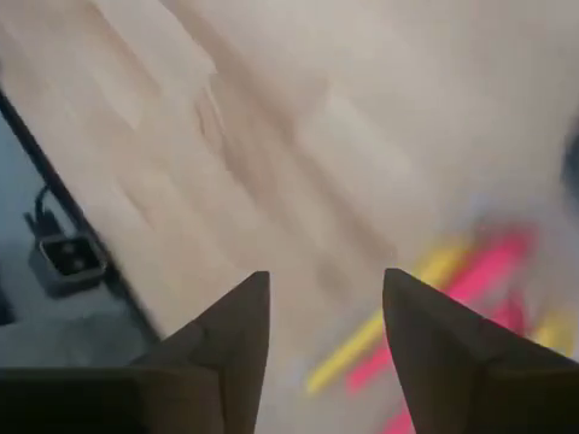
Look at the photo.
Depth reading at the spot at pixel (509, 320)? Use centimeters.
20.4

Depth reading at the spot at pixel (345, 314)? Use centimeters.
25.1

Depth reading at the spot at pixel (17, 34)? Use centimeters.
39.5

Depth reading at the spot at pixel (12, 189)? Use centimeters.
42.1

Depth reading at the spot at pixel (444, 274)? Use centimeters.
21.2

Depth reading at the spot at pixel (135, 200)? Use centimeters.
33.4

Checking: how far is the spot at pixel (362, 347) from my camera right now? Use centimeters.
23.8

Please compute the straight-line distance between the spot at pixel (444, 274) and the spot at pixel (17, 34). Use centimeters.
45.8

